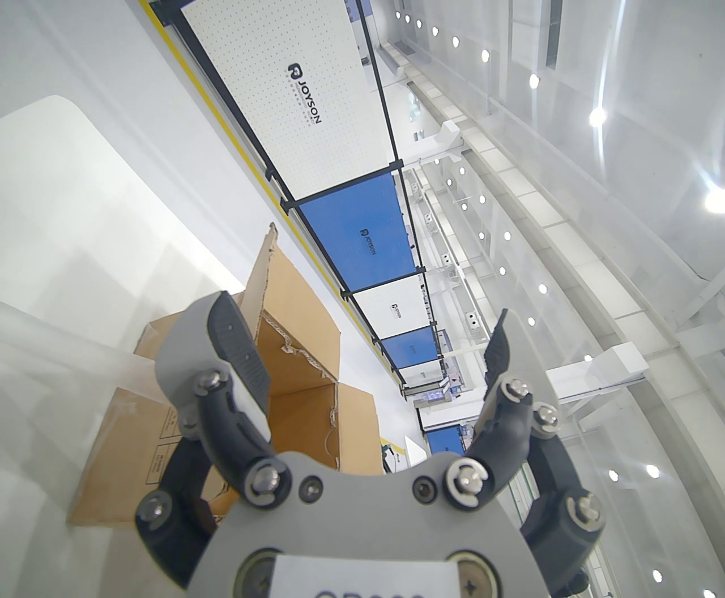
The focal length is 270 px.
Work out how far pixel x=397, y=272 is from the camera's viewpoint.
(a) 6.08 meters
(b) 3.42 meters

(b)

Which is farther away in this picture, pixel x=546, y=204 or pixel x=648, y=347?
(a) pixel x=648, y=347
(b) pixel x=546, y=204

(b)

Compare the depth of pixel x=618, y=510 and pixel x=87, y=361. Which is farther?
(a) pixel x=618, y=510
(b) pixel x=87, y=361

(a)

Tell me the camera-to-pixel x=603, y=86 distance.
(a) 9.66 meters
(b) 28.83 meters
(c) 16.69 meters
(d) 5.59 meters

(d)

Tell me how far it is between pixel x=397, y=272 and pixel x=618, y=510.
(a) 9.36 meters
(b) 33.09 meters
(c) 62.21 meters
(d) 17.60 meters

(a)

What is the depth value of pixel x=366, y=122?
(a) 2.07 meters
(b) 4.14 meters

(a)

